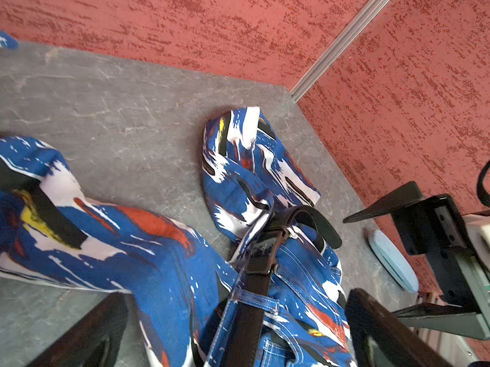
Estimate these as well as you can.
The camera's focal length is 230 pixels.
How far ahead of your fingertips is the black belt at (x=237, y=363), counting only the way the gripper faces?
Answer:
63 millimetres
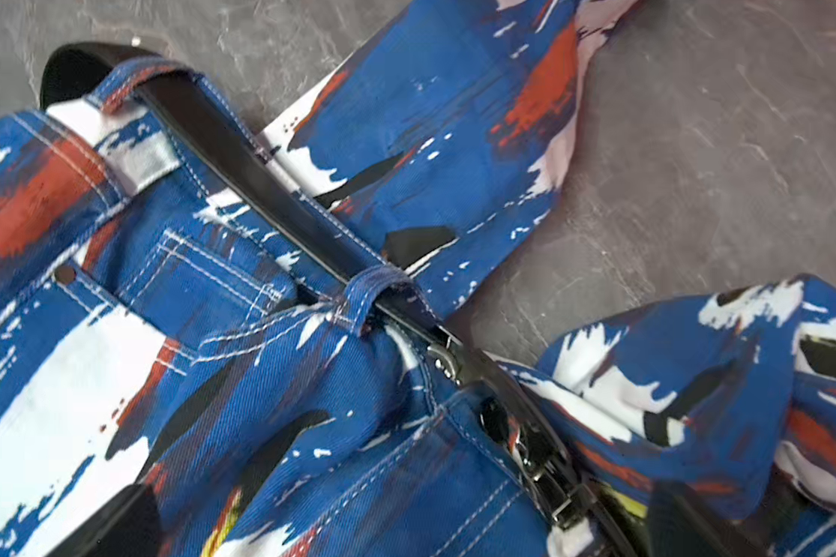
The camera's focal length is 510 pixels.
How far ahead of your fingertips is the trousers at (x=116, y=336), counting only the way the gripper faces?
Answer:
95 millimetres
